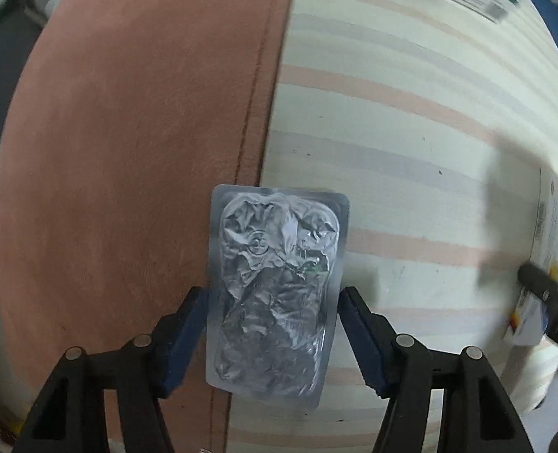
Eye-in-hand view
The scene depth at the spot at pixel column 292, row 163 is 11.7 centimeters.
Looking through the camera, the spot at pixel column 230, row 17 is about 11.7 centimeters away.
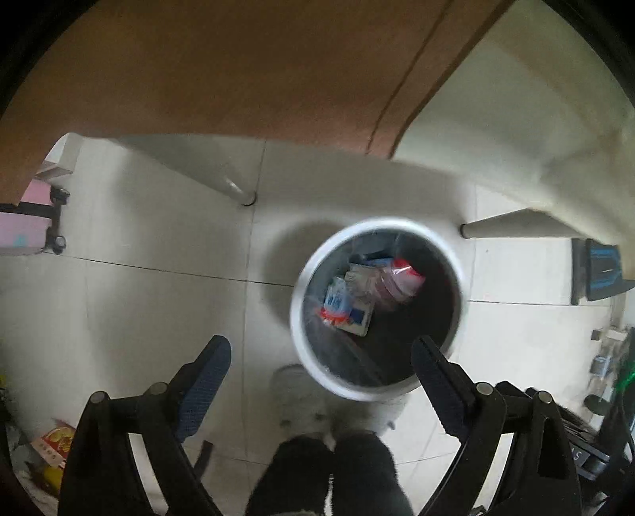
The scene depth at the spot at pixel column 310, row 189 is 56.8 centimeters.
Looking through the camera, the spot at pixel column 238, row 413 is about 57.2 centimeters away.
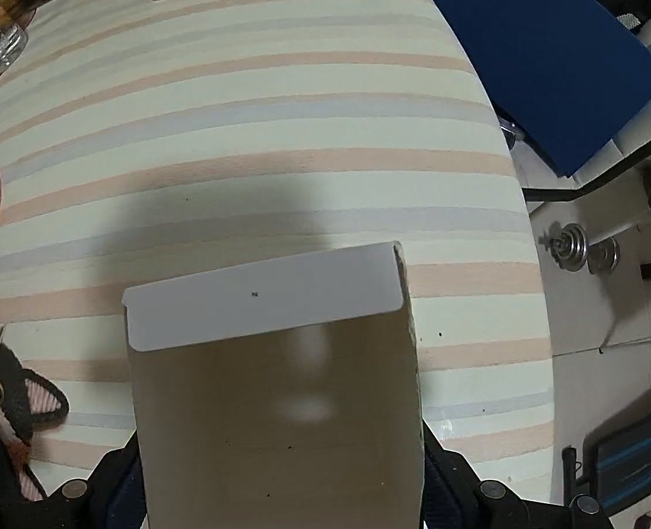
The scene depth at the spot at pixel column 445, row 470 is 7.9 centimeters.
Looking through the camera, the spot at pixel column 44, row 429 is about 13.0 centimeters away.
